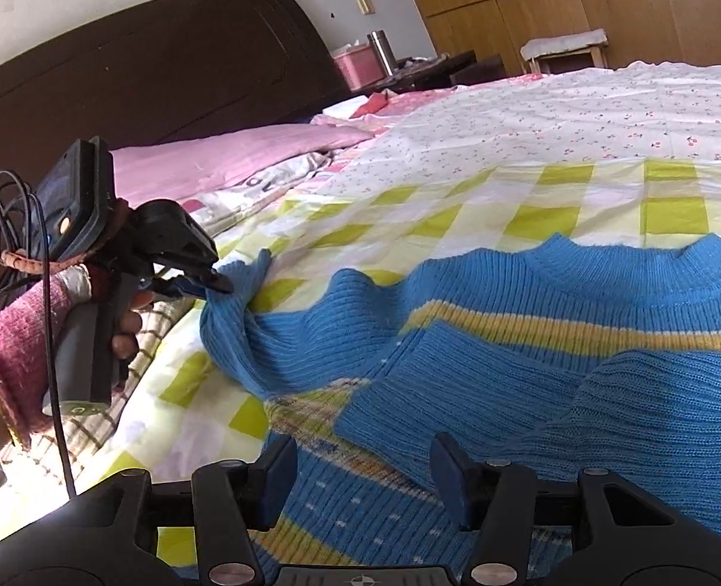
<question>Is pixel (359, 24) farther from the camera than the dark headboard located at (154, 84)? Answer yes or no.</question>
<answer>Yes</answer>
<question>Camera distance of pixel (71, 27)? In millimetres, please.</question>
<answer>860 mm</answer>
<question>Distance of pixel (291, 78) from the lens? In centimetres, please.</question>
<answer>129.1 cm</answer>
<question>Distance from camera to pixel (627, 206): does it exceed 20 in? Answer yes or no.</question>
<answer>No</answer>
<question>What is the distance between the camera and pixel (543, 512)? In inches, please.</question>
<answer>3.1 in</answer>
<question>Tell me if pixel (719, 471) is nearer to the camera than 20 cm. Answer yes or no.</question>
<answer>Yes</answer>
